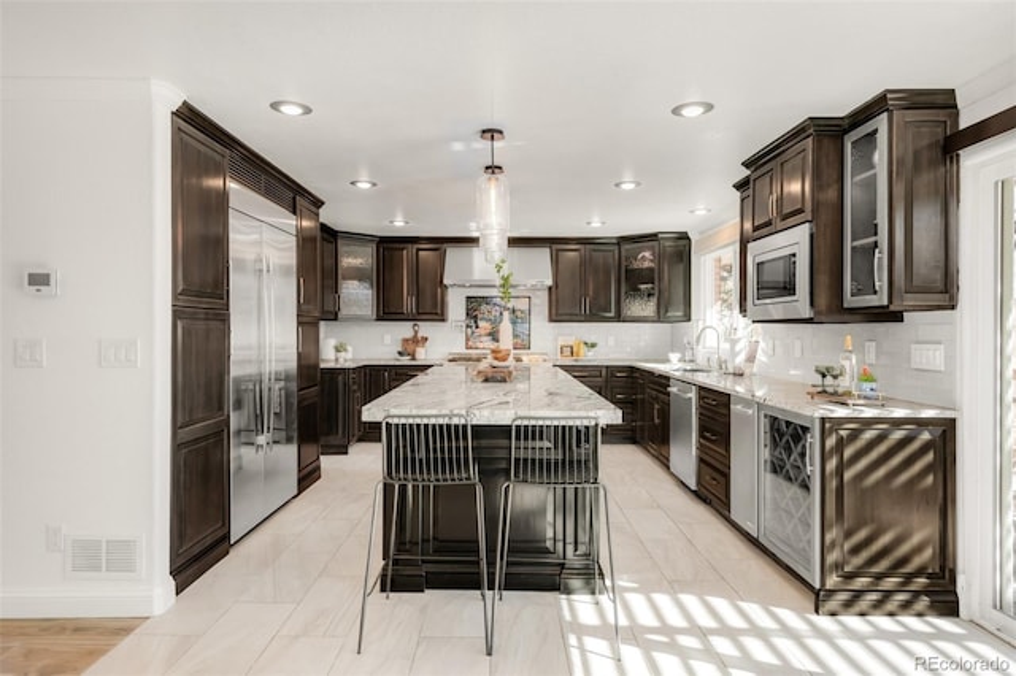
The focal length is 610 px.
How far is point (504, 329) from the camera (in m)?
4.34
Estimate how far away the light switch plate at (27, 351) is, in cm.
284.8
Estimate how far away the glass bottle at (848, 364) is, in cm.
332.2
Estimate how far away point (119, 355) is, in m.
2.87
